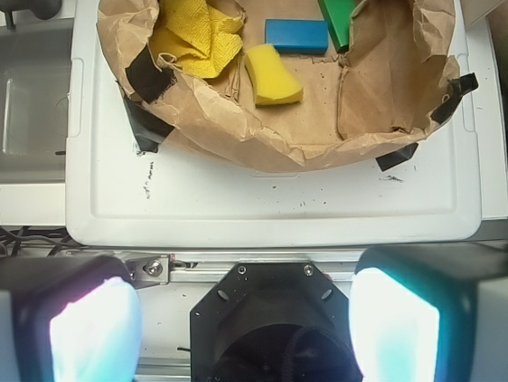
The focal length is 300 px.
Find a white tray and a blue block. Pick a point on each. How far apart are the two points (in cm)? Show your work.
White tray: at (170, 198), depth ≈ 28.4 cm
Blue block: at (305, 37), depth ≈ 28.2 cm
Gap across the image ≈ 20.1 cm
Depth gap = 28.4 − 28.2 = 0.2 cm
Straight-line distance = √(gap across the image² + depth gap²) = √(20.1² + 0.2²) = 20.1 cm
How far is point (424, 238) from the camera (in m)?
0.28
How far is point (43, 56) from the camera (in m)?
0.33
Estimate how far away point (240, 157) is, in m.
0.19
